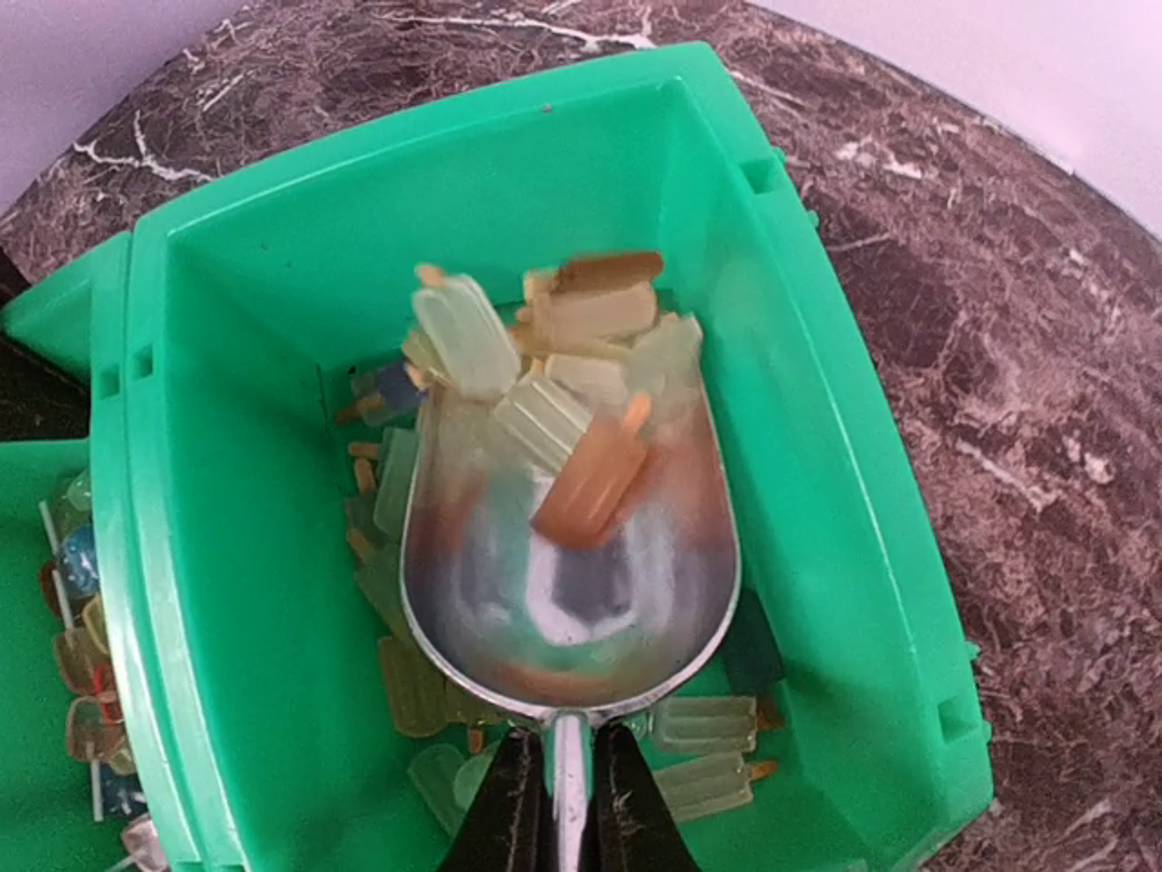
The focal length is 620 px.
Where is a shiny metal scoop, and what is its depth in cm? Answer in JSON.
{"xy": [571, 640], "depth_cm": 10.5}
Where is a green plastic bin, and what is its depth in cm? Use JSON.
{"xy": [236, 307], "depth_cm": 12.2}
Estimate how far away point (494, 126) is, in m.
0.101
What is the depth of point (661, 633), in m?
0.102
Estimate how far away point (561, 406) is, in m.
0.136
